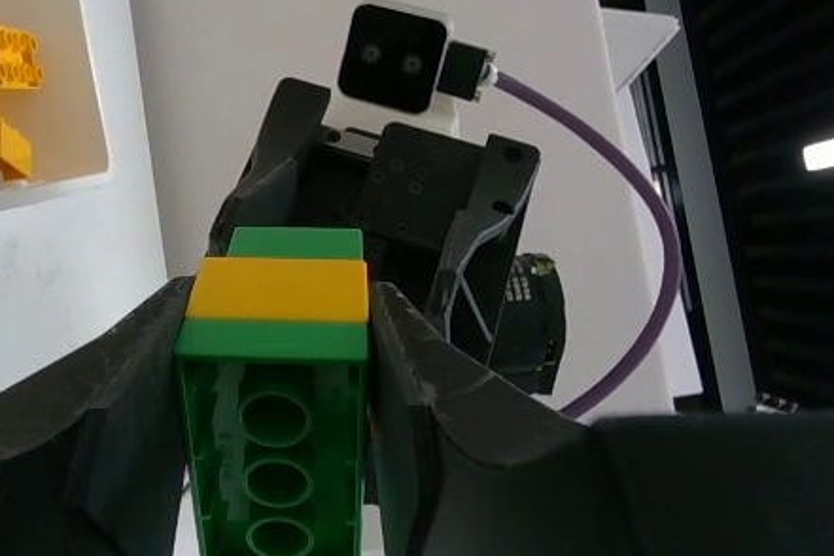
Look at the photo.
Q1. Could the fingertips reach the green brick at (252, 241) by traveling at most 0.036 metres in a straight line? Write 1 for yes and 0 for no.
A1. 1

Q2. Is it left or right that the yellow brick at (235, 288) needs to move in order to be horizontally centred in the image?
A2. Right

